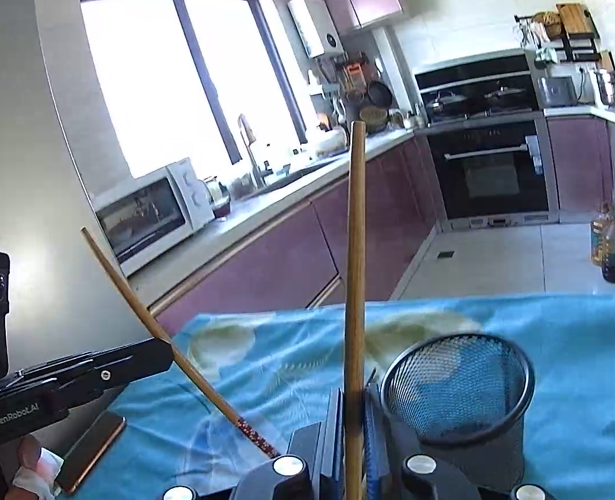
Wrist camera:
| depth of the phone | 0.38 m |
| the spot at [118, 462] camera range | 0.34 m |
